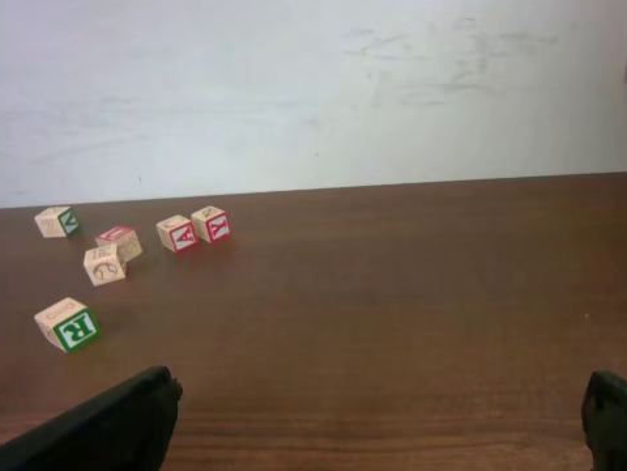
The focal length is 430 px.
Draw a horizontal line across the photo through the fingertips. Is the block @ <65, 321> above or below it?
Above

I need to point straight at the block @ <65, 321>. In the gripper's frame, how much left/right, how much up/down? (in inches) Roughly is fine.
Left 10 inches; down 5 inches

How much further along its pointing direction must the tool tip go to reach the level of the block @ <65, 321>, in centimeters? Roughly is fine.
21 centimeters

